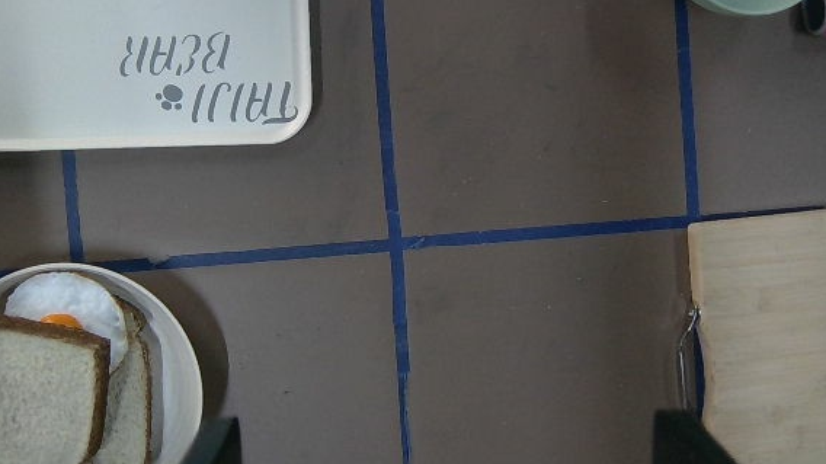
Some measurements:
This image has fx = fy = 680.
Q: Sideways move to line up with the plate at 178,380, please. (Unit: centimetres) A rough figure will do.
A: left by 18 centimetres
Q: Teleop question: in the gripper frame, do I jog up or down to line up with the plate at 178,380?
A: down
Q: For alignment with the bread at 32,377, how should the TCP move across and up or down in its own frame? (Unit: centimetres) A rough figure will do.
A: left by 27 centimetres, then down by 12 centimetres
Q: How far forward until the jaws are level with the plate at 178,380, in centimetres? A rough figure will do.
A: about 35 centimetres
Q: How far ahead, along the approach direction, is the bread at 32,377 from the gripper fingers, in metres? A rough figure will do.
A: about 0.31 metres
